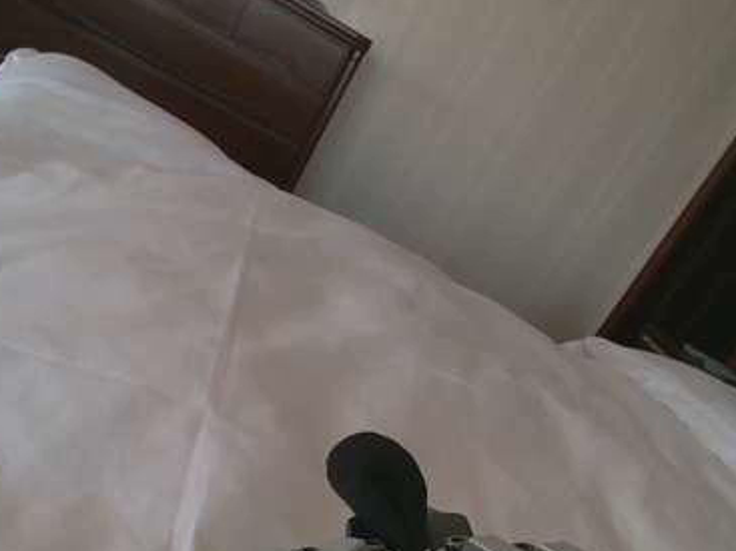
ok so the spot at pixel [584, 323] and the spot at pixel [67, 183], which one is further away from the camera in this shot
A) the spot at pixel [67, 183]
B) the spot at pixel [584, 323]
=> B
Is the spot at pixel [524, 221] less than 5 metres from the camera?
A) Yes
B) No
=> A
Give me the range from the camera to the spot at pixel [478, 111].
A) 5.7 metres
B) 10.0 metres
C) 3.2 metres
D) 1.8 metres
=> C
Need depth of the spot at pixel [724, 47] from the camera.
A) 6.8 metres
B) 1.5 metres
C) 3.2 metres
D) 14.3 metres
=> C
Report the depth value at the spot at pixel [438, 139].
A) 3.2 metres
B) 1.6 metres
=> A
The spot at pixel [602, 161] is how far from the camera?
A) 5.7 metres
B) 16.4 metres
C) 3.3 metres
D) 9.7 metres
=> C
